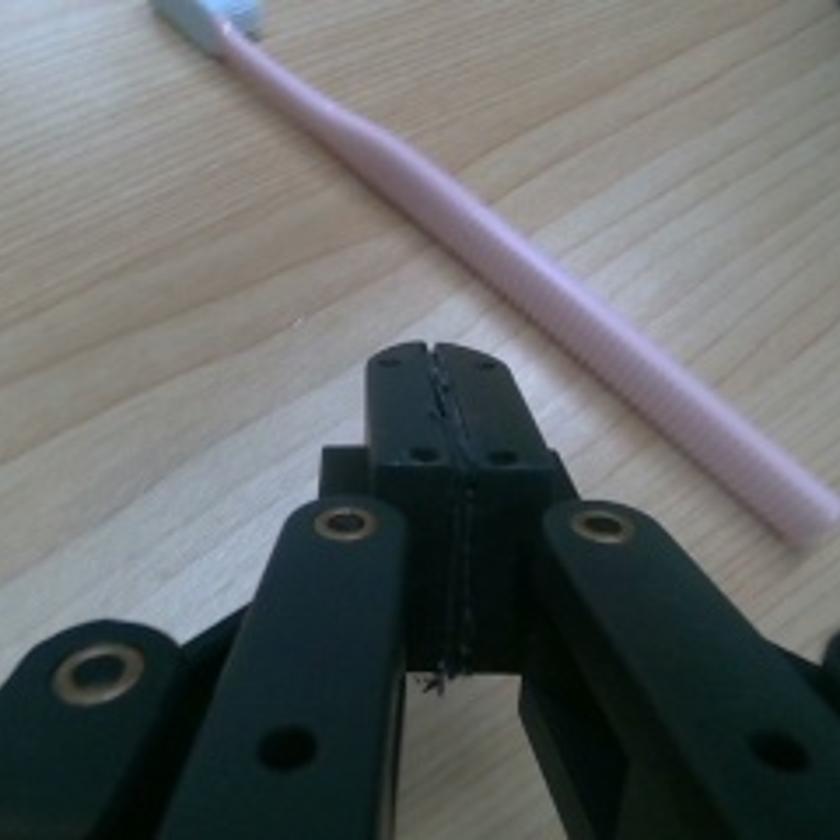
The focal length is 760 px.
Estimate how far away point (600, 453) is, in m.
0.14
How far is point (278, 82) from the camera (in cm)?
17.1
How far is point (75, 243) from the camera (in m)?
0.15
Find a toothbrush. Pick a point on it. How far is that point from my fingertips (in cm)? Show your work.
Where the fingertips would meet: pixel (449, 433), depth: about 11.2 cm
Toothbrush: pixel (516, 264), depth: about 15.3 cm
Ahead = object depth - fingertip depth = 15.3 - 11.2 = 4.1 cm
Right of the fingertips: about 1.7 cm
Down from the fingertips: about -3.3 cm
Straight-line distance = sqrt(ahead^2 + right^2 + down^2) = sqrt(4.1^2 + 1.7^2 + (-3.3)^2) = 5.5 cm
